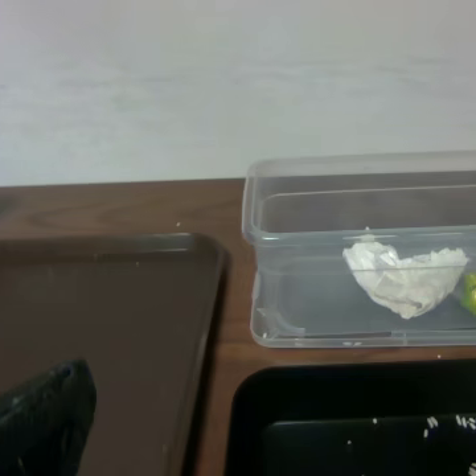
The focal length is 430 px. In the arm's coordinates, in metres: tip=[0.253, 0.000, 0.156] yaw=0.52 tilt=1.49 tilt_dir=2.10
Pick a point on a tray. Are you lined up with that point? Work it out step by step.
Tray: at (28, 304)
Going straight down, the gripper lands: below the image
Offset right in the image ≈ -0.254 m
Offset up in the image ≈ 0.238 m
Image right, in the arm's axes = (cos(yaw), sin(yaw)) = (cos(0.52), sin(0.52)) = (0.868, 0.497)
Image up, in the arm's axes = (-sin(yaw), cos(yaw)) = (-0.497, 0.868)
Move = offset right × image right + offset up × image up = -0.254 × (0.868, 0.497) + 0.238 × (-0.497, 0.868) = (-0.339, 0.080) m
Target = tip + move = (0.253, 0.000) + (-0.339, 0.080) = (-0.086, 0.080) m
Distance to move = √((-0.339)² + 0.080²) = 0.348 m
Lined up (within 0.02 m)? 0.348 ≥ 0.02, so no
